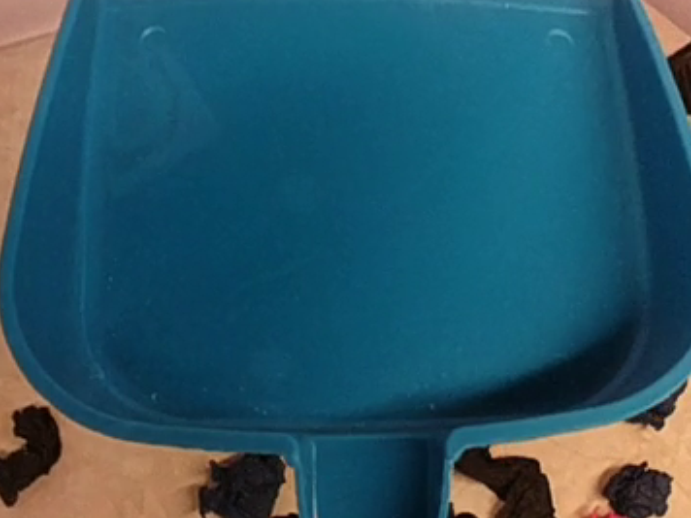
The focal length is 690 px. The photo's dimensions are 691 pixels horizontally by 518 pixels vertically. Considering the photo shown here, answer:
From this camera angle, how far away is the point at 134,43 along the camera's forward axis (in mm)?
134

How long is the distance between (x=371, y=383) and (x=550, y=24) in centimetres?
8.5

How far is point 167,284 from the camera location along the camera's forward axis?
0.117m

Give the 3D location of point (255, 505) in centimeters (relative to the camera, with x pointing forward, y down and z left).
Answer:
(33.9, 12.8, 4.7)

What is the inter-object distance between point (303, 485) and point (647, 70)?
0.101 meters

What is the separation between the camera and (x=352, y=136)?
12.7 cm

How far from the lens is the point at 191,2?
13.7 centimetres

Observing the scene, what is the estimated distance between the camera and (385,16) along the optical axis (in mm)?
136

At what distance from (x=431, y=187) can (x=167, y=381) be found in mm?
58

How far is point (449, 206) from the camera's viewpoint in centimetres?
12.2

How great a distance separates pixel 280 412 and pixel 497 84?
0.247 ft

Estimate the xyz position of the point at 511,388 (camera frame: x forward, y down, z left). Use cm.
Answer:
(11.1, 2.2, -2.7)

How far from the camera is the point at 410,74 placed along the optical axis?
5.19 inches

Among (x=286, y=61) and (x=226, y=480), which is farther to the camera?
(x=226, y=480)

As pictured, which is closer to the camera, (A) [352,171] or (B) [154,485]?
(A) [352,171]

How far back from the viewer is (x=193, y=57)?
13.3 cm

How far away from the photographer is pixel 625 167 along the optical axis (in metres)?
0.124

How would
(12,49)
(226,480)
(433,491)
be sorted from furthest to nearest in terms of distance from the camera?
(12,49)
(226,480)
(433,491)

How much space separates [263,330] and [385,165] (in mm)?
37

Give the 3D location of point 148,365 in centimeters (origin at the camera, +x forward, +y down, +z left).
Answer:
(11.3, 1.8, 3.3)

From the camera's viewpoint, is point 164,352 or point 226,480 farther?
point 226,480

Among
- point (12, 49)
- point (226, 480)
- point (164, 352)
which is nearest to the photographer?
point (164, 352)

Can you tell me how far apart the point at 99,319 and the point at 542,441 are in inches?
12.99
